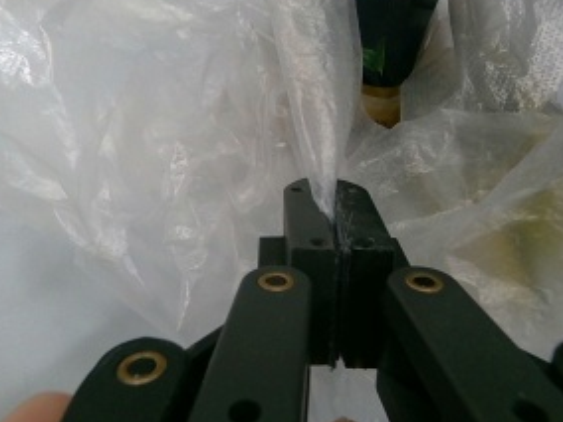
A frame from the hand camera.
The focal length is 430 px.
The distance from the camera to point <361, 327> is eight centimetres.
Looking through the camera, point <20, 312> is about eleven centimetres away.
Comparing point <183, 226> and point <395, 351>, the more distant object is point <183, 226>.
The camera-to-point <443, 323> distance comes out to six centimetres.
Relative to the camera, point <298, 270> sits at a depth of eight centimetres.
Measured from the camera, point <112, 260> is ten centimetres away.
